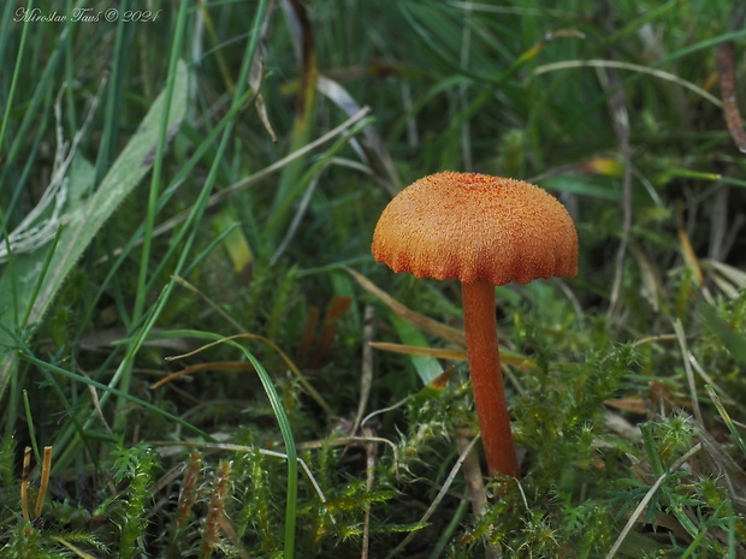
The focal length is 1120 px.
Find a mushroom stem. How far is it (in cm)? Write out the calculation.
Location: (489, 378)
Edge pixels: (474, 284), (503, 474)
Span in the image = √((503 − 474)² + (474 − 284)²) = 192 px
Real span ≈ 2.6 cm
Distance = focal length × real span ÷ span in the image = 1120 × 2.6 ÷ 192 = 15.2 cm
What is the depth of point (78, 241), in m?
0.17
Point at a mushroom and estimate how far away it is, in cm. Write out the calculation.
Location: (480, 260)
Edge pixels: (463, 173), (514, 476)
Span in the image = √((514 − 463)² + (476 − 173)²) = 307 px
Real span ≈ 3.7 cm
Distance = focal length × real span ÷ span in the image = 1120 × 3.7 ÷ 307 = 13.5 cm
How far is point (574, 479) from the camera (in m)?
0.15
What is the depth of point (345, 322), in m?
0.19
